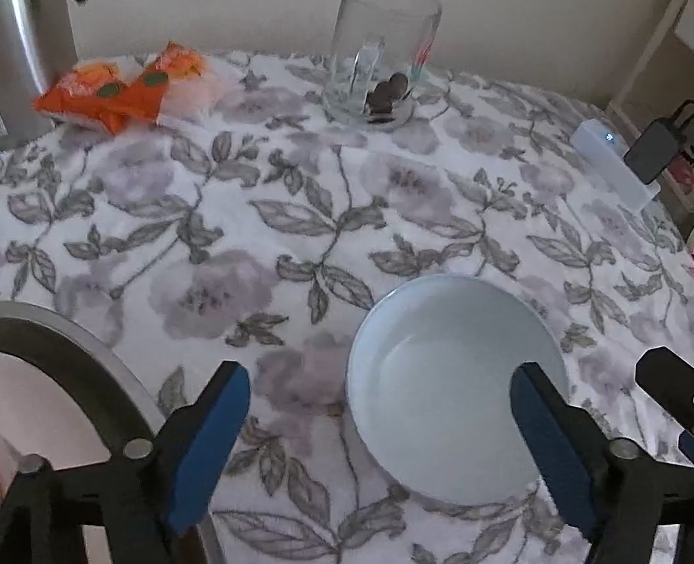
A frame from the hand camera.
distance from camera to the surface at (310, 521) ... 17.8 cm
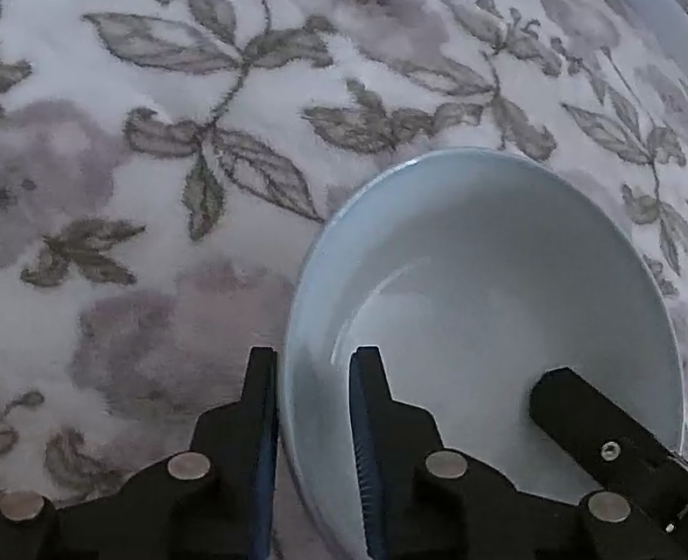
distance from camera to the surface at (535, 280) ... 15.3 cm
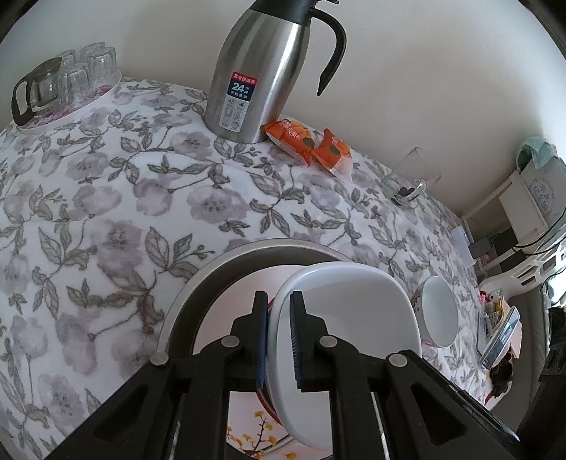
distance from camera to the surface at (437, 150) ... 47.4 cm
